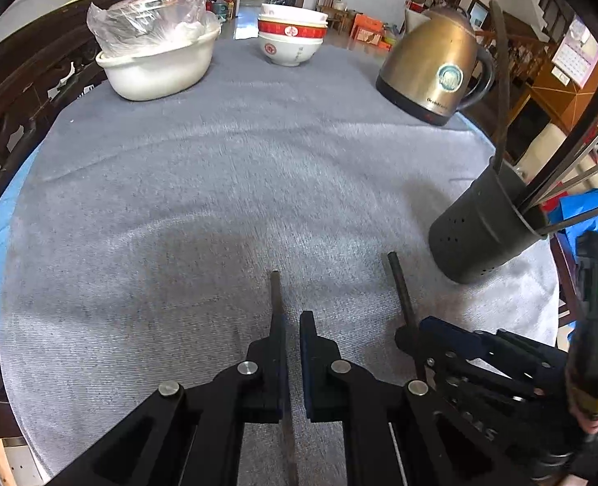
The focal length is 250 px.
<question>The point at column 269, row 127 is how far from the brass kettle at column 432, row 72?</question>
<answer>Around 27.4 cm</answer>
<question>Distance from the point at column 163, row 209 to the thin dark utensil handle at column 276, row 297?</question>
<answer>Around 11.4 cm</answer>
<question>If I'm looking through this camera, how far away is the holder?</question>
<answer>Around 15.7 cm</answer>
